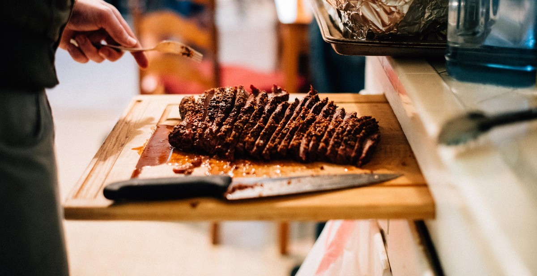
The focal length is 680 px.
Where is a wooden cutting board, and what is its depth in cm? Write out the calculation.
Location: (276, 209)
Endpoints: (83, 174), (424, 179)
Size in pixels = sqrt((424 - 83)**2 + (179 - 174)**2) = 341 px
Physical size ~ 37.5 cm
Distance from the camera = focal length * physical size / size in pixels = 680 * 37.5 / 341 = 74.8 cm
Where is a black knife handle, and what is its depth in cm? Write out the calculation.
Location: (168, 188)
Endpoints: (103, 191), (231, 182)
Size in pixels = sqrt((231 - 103)**2 + (191 - 182)**2) = 128 px
Physical size ~ 13.7 cm
Distance from the camera = focal length * physical size / size in pixels = 680 * 13.7 / 128 = 72.8 cm
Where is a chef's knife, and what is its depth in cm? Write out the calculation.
Location: (234, 186)
Endpoints: (104, 190), (400, 175)
Size in pixels = sqrt((400 - 104)**2 + (190 - 175)**2) = 296 px
Physical size ~ 32.0 cm
Distance from the camera = focal length * physical size / size in pixels = 680 * 32.0 / 296 = 73.5 cm
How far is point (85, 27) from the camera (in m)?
0.93
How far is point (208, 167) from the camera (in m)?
0.81
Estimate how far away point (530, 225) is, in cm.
59.7
